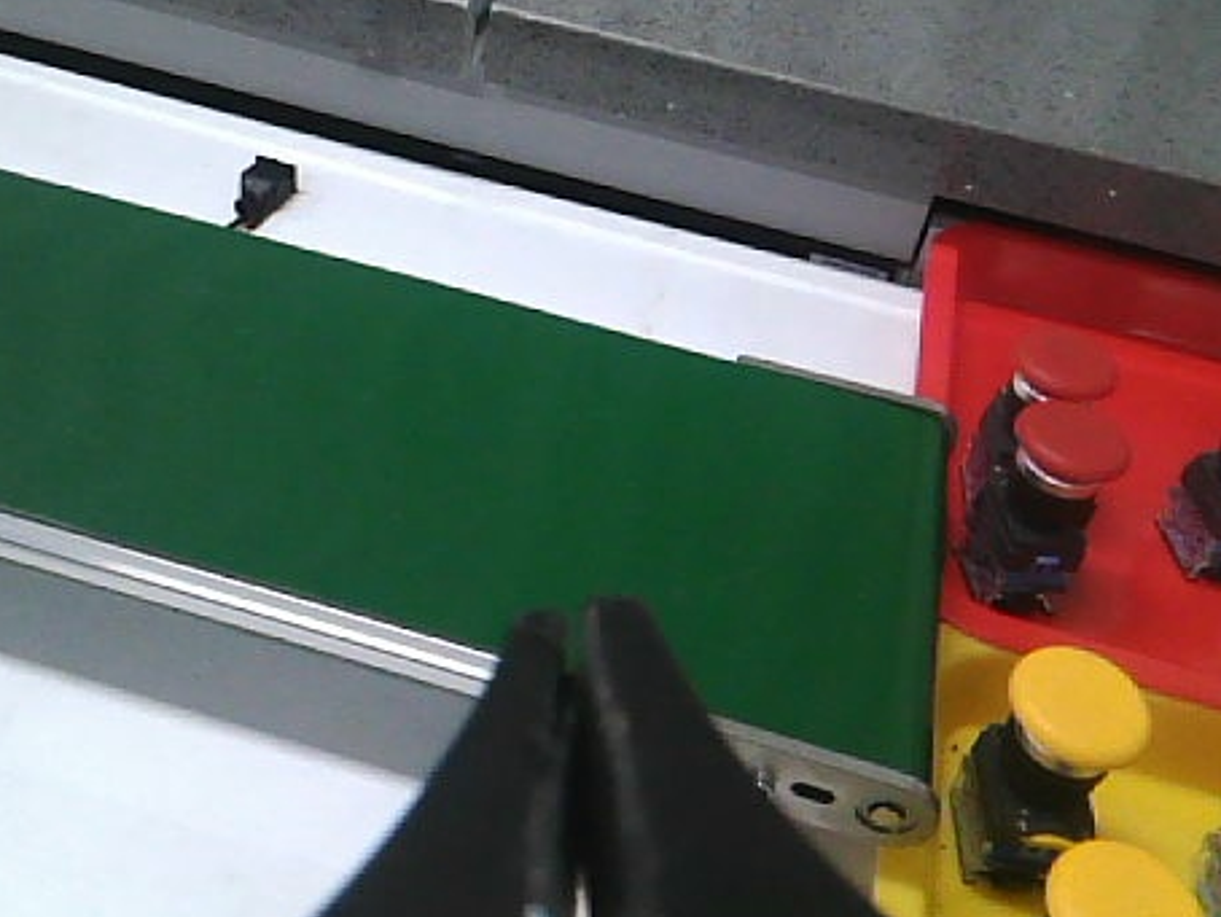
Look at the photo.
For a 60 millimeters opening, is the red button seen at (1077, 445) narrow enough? yes
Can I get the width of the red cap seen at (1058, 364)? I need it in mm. approximately 35 millimeters
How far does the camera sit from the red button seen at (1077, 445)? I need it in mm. approximately 442 millimeters
